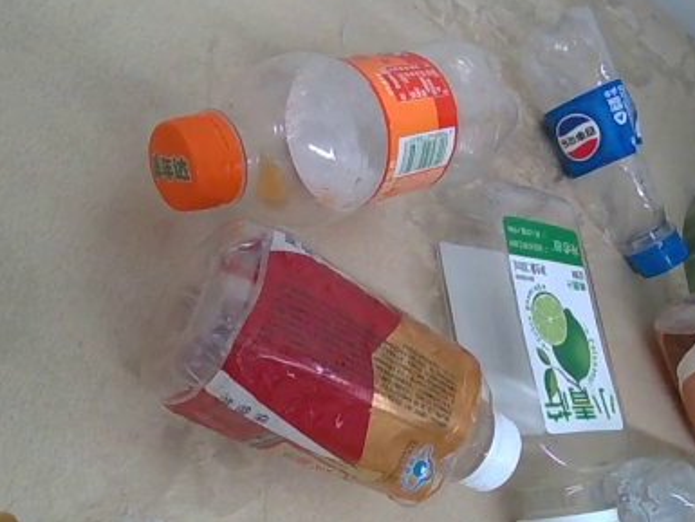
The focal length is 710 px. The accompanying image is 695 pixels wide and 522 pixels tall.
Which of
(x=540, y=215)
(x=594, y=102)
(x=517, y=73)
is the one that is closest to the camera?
(x=540, y=215)

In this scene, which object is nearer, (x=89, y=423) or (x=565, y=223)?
(x=89, y=423)

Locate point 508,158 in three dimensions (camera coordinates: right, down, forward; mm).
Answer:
(89, -57, 389)

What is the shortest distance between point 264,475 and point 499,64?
28.5 centimetres

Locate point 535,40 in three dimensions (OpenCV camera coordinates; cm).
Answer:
(11.0, -12.8, 41.1)

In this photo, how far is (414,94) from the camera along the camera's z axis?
0.862 ft

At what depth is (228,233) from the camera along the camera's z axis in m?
0.21

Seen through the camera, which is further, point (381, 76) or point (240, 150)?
point (381, 76)

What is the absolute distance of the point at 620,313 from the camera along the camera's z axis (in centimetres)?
40.0

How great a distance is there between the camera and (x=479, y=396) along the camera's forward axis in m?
0.23

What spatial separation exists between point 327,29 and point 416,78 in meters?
0.09

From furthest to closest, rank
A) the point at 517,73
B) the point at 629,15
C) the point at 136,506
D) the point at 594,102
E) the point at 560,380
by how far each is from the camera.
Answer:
the point at 629,15 → the point at 517,73 → the point at 594,102 → the point at 560,380 → the point at 136,506

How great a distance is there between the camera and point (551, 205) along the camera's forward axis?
0.32m

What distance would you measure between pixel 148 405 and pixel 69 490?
3.5 centimetres

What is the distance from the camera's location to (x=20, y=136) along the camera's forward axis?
9.22 inches

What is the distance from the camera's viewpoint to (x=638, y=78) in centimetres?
52.4

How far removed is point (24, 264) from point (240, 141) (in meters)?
0.08

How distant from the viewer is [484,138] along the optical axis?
0.957 feet

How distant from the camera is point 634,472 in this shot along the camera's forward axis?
0.29 meters

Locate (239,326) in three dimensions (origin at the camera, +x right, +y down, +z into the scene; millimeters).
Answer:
(-29, 18, 191)

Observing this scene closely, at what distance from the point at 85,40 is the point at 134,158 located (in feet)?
0.16

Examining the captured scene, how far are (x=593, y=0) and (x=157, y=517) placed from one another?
478mm

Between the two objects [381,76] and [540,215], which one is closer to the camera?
[381,76]
